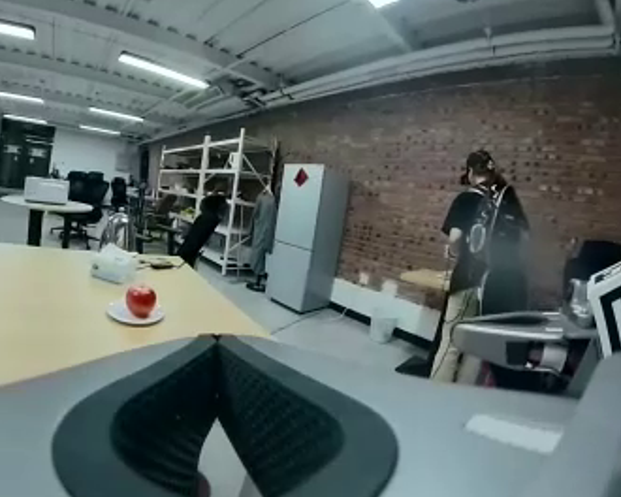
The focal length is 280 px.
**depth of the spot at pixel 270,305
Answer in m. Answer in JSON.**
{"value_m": 3.03}

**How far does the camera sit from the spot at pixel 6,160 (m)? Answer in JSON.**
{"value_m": 3.01}

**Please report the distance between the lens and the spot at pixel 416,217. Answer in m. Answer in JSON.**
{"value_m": 2.80}

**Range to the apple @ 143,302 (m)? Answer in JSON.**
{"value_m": 0.61}

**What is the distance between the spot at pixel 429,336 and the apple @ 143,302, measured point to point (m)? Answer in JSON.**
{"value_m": 2.67}

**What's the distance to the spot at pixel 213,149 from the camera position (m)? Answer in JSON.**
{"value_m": 4.30}

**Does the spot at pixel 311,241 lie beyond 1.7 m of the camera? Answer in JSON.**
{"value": true}

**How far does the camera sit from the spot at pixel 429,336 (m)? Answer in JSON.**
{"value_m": 2.72}

